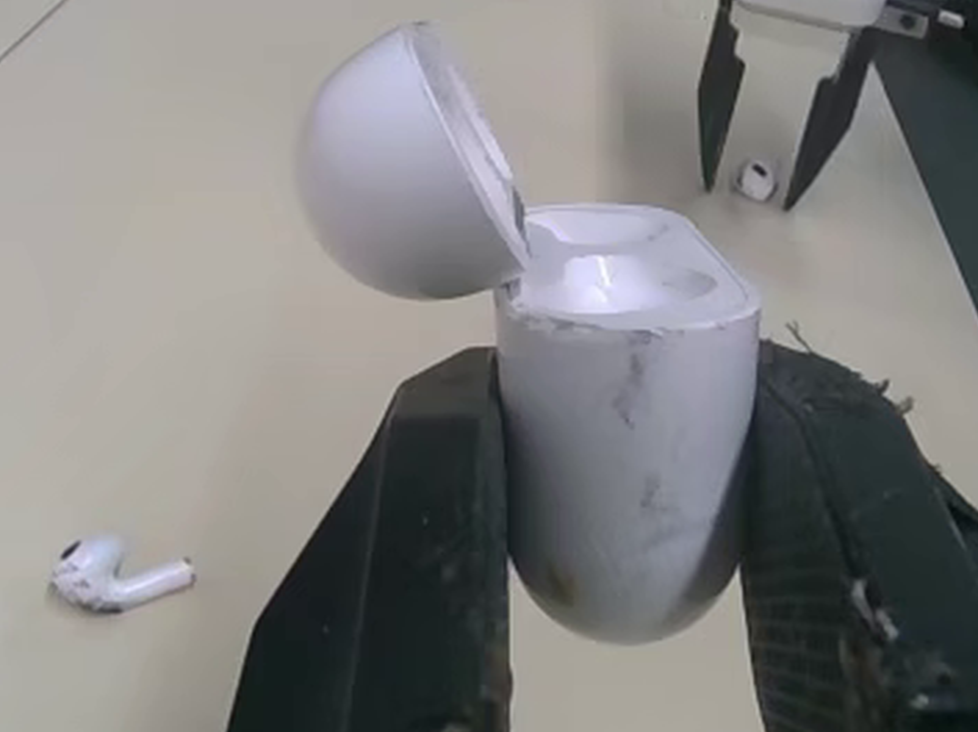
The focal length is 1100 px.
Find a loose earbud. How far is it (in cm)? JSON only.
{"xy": [117, 589], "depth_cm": 24.1}
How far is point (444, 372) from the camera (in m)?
0.088
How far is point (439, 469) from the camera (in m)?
0.075
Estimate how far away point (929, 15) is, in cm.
36.1
